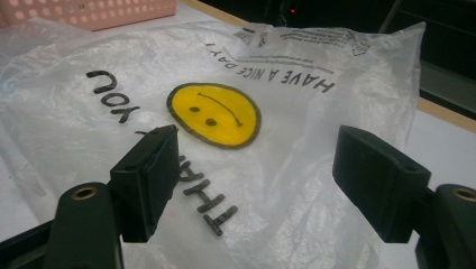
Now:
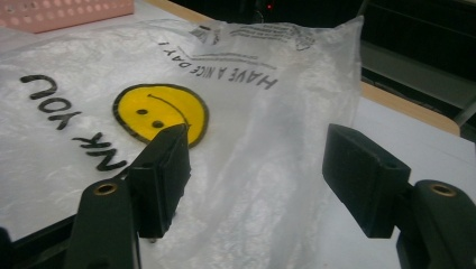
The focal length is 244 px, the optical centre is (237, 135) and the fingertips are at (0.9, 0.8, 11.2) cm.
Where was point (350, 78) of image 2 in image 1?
[409, 84]
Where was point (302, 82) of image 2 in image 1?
[358, 87]
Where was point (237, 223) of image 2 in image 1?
[299, 222]
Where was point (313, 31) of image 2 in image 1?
[369, 37]
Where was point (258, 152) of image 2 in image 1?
[316, 154]
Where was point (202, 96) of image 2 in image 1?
[252, 97]
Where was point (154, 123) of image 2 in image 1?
[207, 121]
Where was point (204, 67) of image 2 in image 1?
[252, 69]
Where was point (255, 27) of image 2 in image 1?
[308, 31]
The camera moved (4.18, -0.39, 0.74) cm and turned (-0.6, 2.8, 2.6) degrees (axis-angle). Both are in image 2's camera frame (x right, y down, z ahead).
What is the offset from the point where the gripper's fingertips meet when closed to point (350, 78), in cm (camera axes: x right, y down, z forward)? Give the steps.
Match in image 1: (409, 84)
Lens distortion: small
With the camera's turn undone = (409, 84) rotated by (0.6, -2.8, -2.6) degrees = (390, 76)
Parallax in x = 390 - 350 = 40 px
Pixels from centre = 390 - 237 = 153 px
Depth = (focal length * move right - pixels from centre * move ahead) / parallax = (244 * 4.18 - 153 * 0.74) / 40 = (1019.92 - 113.22) / 40 = 906.7 / 40 = 22.7 cm
Right of the camera = (x - centre x) * depth / focal length = (350 - 237) * 22.7 / 244 = 10.5 cm
Down from the camera = (y - centre y) * depth / focal length = (78 - 135) * 22.7 / 244 = -5.3 cm
Offset = (right, down, depth) - fingertips = (10.5, -5.3, 22.7) - (0.9, 0.8, 11.2) = (9.6, -6.1, 11.5) cm
Would the fingertips close on that exact spot? no
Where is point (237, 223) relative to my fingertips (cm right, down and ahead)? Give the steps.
Match in image 1: (299, 222)
Lens distortion: small
With the camera's turn undone = (299, 222) rotated by (0.6, -2.8, -2.6) degrees = (290, 216)
Parallax in x = 290 - 237 = 53 px
Pixels from centre = 290 - 237 = 53 px
Depth = (focal length * move right - pixels from centre * move ahead) / parallax = (244 * 4.18 - 53 * 0.74) / 53 = (1019.92 - 39.22) / 53 = 980.7 / 53 = 18.5 cm
Right of the camera = (x - centre x) * depth / focal length = (237 - 237) * 18.5 / 244 = 0.0 cm
Down from the camera = (y - centre y) * depth / focal length = (223 - 135) * 18.5 / 244 = 6.7 cm
Offset = (right, down, depth) - fingertips = (0.0, 6.7, 18.5) - (0.9, 0.8, 11.2) = (-0.9, 5.9, 7.3) cm
Would the fingertips close on that exact spot? no
